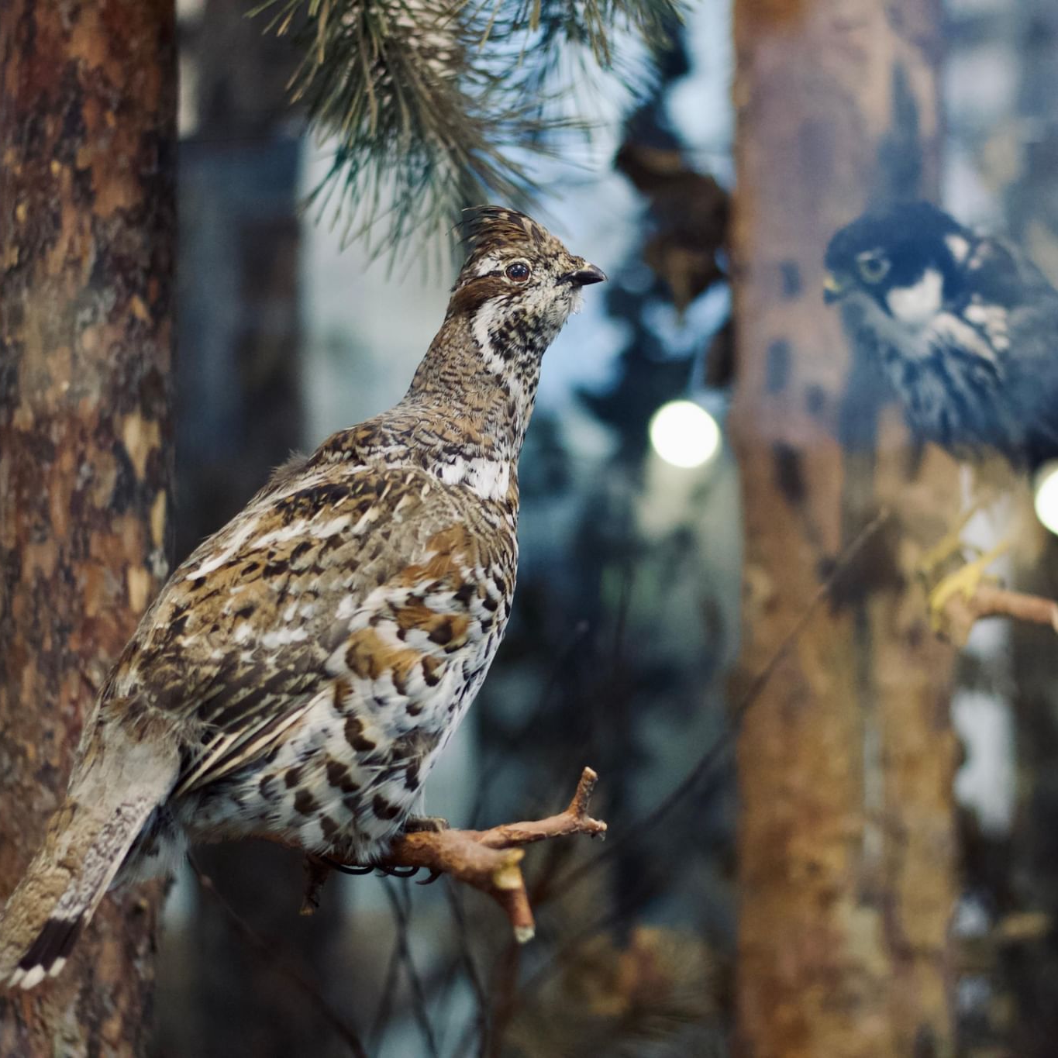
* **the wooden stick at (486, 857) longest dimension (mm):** 120
